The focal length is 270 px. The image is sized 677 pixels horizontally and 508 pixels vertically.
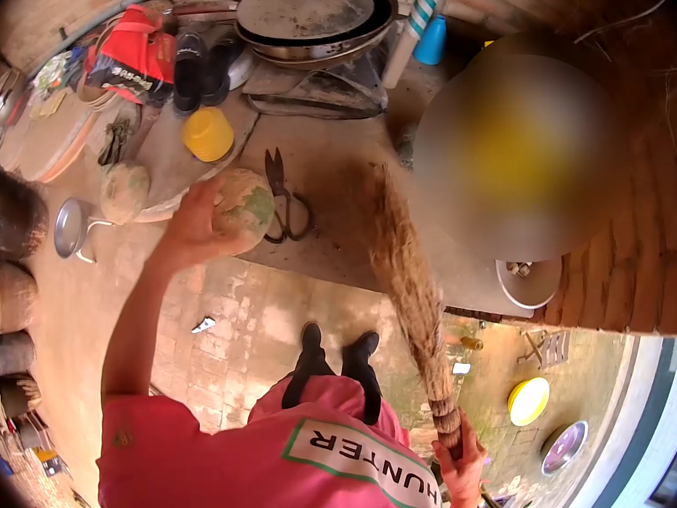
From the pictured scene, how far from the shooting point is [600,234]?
34.2 centimetres

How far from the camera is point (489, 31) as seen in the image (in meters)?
0.46

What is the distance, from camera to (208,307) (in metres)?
1.26

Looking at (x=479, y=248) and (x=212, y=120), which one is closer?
(x=212, y=120)

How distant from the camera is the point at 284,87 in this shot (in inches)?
18.19

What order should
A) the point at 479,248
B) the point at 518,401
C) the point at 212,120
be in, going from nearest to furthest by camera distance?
the point at 212,120
the point at 479,248
the point at 518,401

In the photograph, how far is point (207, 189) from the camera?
13.86 inches

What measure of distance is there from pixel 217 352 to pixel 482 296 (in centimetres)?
125.8

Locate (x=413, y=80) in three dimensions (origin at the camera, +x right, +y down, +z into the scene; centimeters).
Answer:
(18.2, -42.3, 54.9)

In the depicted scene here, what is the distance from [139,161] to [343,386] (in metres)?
0.68

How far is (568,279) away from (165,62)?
3.303 ft

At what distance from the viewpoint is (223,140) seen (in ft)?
1.53

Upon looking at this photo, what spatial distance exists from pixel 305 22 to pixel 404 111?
0.30m

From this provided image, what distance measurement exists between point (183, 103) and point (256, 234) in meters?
0.38

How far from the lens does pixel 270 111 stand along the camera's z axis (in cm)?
51.8

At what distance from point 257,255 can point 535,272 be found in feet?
1.80

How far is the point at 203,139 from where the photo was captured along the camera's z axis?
42.2 cm

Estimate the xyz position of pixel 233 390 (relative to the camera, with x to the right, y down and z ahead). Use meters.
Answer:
(-0.552, 0.719, 1.224)

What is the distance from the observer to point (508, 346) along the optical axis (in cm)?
130.5

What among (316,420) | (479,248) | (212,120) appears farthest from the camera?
(479,248)

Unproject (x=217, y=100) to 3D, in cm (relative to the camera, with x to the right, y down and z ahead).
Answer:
(-27.9, -34.4, 50.1)
